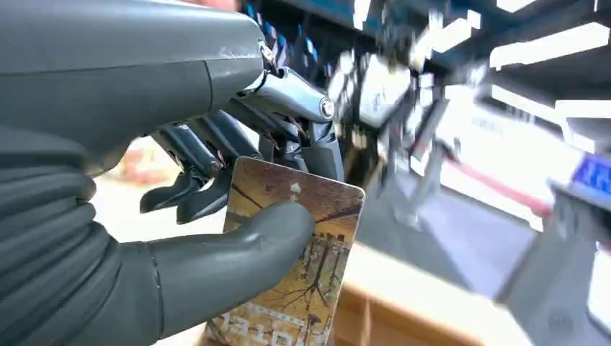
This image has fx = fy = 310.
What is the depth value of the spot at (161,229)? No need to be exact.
Close to 41 cm.

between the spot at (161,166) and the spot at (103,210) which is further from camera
The spot at (161,166) is the more distant one.

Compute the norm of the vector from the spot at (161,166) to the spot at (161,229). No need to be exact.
Looks like 16 cm.

